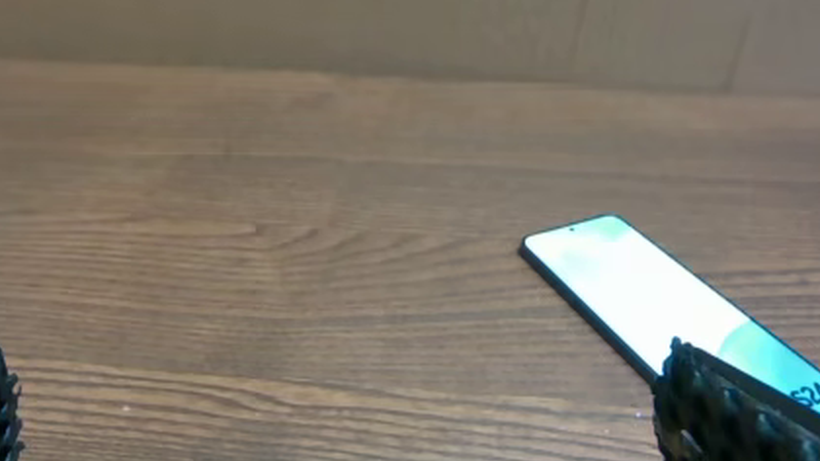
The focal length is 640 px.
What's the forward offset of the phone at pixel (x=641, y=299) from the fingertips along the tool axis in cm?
around 19.9 cm
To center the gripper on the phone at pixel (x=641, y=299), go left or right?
right
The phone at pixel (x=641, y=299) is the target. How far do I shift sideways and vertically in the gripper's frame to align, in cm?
right: 17.2 cm and down: 14.4 cm
